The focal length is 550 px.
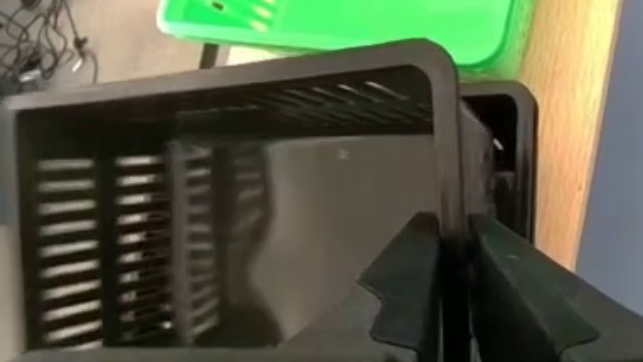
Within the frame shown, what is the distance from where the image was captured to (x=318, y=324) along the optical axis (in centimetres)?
6.6

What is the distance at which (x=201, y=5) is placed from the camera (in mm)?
249

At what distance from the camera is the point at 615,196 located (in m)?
0.316

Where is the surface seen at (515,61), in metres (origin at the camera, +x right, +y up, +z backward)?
(0.071, 0.044, -0.189)

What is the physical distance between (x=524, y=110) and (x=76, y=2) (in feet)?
8.011

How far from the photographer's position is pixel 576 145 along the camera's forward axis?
0.639ft

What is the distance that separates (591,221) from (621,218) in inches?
0.72

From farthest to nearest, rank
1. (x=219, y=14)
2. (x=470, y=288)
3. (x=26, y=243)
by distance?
(x=219, y=14) → (x=26, y=243) → (x=470, y=288)

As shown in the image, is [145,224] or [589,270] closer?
[145,224]

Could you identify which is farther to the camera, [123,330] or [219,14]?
[219,14]

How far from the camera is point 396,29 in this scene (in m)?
0.242

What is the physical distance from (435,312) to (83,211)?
14.5cm

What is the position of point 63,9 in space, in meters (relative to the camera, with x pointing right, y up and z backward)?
(-1.014, 0.687, -2.294)

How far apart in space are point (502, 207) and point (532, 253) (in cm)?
6.8

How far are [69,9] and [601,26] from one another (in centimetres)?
243.8

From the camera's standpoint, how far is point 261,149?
19.4 cm

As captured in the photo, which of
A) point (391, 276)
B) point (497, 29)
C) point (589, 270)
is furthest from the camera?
point (589, 270)

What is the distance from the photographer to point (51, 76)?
7.429ft

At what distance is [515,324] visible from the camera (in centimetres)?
7.2

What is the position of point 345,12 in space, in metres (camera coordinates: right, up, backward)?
(0.012, 0.081, -0.259)

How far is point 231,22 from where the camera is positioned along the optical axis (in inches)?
10.29

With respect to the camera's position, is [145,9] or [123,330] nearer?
[123,330]

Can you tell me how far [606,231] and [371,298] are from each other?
30.0 centimetres
